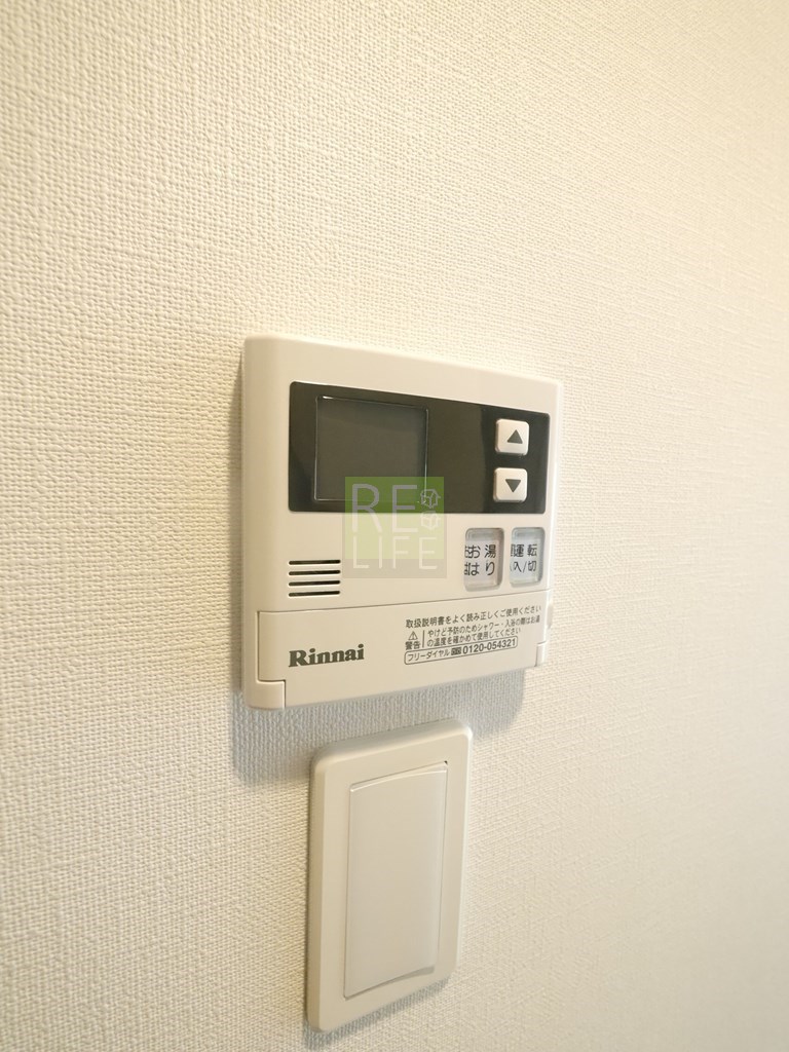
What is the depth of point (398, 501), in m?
0.152
